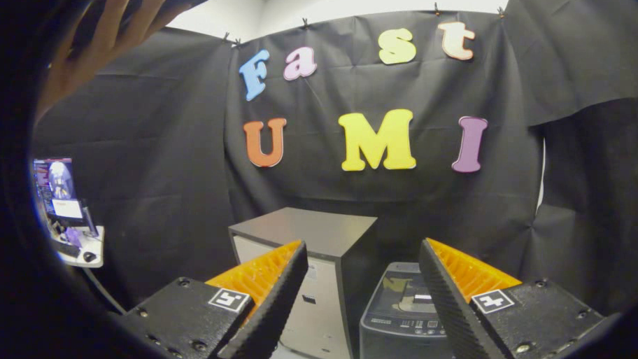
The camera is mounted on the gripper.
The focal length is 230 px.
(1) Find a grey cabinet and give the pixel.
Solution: (325, 293)
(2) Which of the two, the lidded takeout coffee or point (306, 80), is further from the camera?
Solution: I can't see the lidded takeout coffee here.
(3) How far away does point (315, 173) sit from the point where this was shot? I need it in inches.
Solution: 46.3 inches
